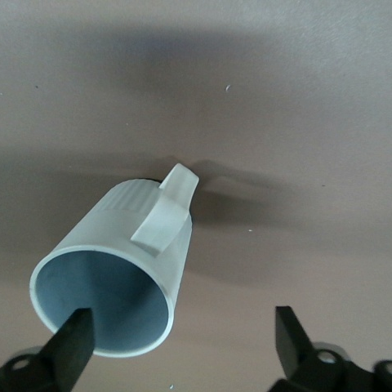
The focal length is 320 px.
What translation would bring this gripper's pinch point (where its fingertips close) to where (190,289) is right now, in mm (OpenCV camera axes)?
(1, 28, 134)

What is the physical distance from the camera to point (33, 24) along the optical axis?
21.5cm

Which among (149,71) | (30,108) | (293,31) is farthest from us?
(30,108)

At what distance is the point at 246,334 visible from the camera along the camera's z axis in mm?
313

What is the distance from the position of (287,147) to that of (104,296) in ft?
0.57

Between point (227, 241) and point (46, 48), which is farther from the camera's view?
point (227, 241)

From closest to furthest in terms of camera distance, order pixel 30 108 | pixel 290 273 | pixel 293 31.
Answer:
1. pixel 293 31
2. pixel 30 108
3. pixel 290 273

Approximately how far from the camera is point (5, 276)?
0.32 meters

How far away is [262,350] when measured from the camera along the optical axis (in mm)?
320

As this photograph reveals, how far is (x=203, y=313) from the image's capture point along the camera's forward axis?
30.8 cm

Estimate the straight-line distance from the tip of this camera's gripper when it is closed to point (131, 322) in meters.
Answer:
0.07

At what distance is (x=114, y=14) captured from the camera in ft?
0.68

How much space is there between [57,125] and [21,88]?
3.5cm

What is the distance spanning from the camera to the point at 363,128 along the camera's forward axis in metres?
0.21

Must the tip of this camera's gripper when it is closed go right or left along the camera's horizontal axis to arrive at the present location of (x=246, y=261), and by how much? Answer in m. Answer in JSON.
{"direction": "right", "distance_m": 0.050}

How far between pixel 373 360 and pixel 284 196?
20.7 centimetres

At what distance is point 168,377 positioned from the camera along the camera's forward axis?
35.8cm

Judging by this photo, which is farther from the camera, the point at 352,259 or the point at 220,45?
the point at 352,259

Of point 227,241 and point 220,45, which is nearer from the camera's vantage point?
point 220,45

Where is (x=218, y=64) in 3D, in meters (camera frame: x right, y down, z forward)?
(0.015, -0.088, 0.210)

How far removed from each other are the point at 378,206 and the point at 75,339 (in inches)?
8.82

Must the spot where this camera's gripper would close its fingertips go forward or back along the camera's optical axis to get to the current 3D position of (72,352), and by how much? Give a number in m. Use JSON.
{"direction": "back", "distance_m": 0.037}

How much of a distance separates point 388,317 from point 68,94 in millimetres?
331

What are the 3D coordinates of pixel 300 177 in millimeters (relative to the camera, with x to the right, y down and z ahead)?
(79, -14, 236)

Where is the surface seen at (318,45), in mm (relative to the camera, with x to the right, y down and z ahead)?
(78, -96, 197)

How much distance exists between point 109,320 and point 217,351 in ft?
0.51

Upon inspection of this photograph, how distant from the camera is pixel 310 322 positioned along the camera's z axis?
0.30 meters
